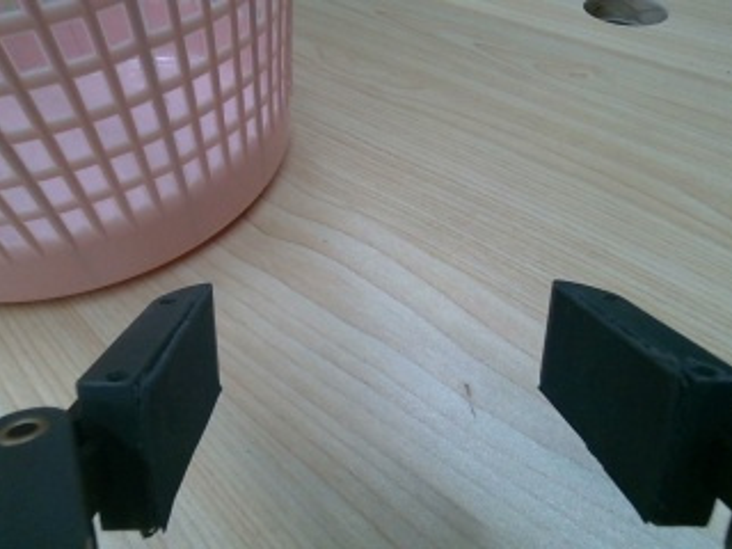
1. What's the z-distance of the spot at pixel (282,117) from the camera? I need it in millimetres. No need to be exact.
199
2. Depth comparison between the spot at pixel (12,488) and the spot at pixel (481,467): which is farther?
spot at pixel (481,467)
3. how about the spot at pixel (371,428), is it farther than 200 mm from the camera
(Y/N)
N
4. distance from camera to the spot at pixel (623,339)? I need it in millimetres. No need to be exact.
79
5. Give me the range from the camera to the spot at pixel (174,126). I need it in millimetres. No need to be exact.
143
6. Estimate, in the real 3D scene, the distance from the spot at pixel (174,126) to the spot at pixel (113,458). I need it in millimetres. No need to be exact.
107
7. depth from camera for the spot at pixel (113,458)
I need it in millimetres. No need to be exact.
63
